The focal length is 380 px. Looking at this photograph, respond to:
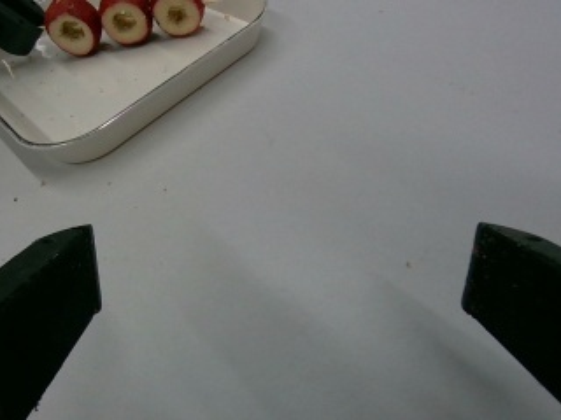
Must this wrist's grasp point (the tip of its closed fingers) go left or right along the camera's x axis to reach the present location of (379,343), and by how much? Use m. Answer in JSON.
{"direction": "right", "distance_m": 0.031}

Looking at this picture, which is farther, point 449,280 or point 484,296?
point 449,280

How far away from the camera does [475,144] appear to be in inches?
6.23

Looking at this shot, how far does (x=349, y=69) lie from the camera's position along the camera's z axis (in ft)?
0.634

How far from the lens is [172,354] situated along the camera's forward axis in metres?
0.117

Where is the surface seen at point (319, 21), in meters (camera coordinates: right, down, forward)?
(0.022, -0.109, 0.222)

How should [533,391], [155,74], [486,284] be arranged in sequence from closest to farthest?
[486,284], [533,391], [155,74]

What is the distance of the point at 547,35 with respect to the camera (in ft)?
0.637

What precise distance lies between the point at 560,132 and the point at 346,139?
81mm

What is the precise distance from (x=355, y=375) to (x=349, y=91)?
127mm

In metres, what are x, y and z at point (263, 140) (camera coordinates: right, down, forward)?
(-0.008, -0.031, 0.169)

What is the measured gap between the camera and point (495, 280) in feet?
0.274

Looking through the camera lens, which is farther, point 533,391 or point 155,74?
point 155,74

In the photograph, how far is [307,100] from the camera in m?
0.182

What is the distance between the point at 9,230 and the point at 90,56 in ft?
0.402

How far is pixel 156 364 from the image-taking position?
0.378 feet

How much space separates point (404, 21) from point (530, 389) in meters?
0.184

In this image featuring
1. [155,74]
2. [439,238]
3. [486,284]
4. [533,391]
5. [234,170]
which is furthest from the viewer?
[155,74]

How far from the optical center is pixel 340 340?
0.382ft

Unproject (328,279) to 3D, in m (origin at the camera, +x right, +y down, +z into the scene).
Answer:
(0.016, 0.023, 0.129)

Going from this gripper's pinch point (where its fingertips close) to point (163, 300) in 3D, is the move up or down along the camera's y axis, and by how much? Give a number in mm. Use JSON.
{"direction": "down", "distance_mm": 25}

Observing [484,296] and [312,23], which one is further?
[312,23]

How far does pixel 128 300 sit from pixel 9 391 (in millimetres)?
72

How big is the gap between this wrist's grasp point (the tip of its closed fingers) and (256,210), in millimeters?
36

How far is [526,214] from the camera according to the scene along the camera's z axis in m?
0.138

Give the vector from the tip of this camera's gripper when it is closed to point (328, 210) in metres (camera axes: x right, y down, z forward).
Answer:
(0.019, -0.006, 0.032)
